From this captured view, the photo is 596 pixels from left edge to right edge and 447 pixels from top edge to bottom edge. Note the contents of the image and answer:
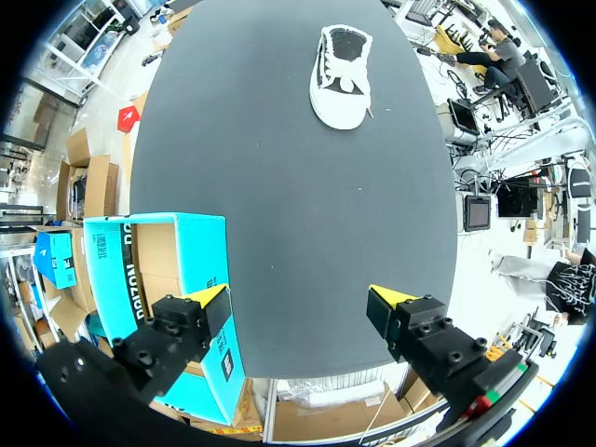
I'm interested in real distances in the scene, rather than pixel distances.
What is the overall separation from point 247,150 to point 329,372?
0.47m

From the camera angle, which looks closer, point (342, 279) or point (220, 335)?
point (220, 335)

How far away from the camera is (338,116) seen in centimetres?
28.6

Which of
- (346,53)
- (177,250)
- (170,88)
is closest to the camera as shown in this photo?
(177,250)

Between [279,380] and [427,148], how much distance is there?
0.58 m

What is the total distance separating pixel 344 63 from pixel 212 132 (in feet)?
0.83

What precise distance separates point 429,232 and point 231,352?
0.42 m

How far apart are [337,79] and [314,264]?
30.3 cm

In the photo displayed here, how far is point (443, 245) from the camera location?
0.32m

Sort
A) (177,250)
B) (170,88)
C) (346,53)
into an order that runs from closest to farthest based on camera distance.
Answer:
1. (177,250)
2. (346,53)
3. (170,88)

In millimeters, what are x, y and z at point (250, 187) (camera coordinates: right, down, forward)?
(-79, -50, 311)

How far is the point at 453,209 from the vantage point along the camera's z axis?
320 mm

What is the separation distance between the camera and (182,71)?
305mm

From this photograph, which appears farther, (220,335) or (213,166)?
(213,166)

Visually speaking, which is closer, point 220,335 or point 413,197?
point 220,335

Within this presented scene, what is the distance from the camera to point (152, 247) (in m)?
0.30

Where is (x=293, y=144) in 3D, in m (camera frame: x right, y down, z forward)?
(-0.010, -0.123, 0.312)

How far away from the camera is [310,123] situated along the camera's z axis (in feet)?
1.02

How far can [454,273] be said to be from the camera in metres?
0.32

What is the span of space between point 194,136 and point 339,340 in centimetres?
47.2

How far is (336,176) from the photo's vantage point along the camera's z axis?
0.31 meters

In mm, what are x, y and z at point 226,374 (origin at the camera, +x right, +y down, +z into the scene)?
(-114, 245, 220)

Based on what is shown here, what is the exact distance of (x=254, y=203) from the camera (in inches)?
12.24
